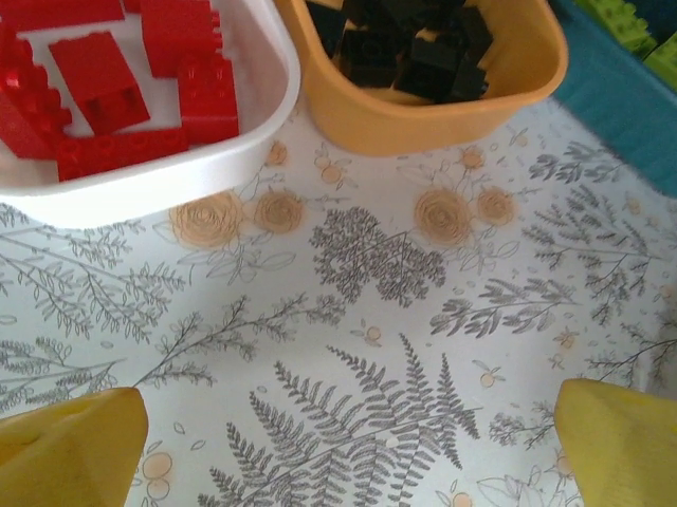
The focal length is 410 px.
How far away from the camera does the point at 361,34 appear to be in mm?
269

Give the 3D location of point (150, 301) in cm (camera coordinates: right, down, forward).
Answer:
(-10.0, 2.5, 21.4)

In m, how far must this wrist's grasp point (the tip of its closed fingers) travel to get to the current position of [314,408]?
0.131

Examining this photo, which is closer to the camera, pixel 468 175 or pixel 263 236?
pixel 263 236

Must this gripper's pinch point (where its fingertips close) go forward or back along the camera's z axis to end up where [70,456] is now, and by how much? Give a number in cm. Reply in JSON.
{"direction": "back", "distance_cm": 2.3}

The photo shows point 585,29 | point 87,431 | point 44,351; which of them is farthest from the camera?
point 585,29

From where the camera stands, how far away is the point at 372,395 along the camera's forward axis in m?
0.224

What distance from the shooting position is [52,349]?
0.197 m

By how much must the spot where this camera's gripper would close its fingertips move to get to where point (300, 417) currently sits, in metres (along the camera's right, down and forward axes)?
(-0.023, 0.050, 0.119)

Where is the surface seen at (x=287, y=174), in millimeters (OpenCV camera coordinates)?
(-34, -49, 255)

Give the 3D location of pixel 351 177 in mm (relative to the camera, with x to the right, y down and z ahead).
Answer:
(6, -49, 264)

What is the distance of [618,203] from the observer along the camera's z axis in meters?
0.308

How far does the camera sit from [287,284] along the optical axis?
23.3cm

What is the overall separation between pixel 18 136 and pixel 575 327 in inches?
13.19

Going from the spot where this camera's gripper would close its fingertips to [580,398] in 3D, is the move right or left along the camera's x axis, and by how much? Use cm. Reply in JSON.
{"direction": "right", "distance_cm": 4.8}

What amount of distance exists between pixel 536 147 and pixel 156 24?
0.267 m

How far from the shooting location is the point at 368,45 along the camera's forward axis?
10.54 inches

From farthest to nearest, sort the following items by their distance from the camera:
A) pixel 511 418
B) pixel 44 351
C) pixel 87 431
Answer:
1. pixel 511 418
2. pixel 44 351
3. pixel 87 431

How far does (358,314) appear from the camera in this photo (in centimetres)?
23.7

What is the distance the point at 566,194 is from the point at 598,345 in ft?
0.357

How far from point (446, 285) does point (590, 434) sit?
0.572 feet

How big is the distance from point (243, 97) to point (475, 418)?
23.8 cm

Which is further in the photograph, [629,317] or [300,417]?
[629,317]

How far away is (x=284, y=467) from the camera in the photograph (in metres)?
0.203

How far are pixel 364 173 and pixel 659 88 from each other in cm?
19.5

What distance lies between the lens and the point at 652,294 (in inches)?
11.33
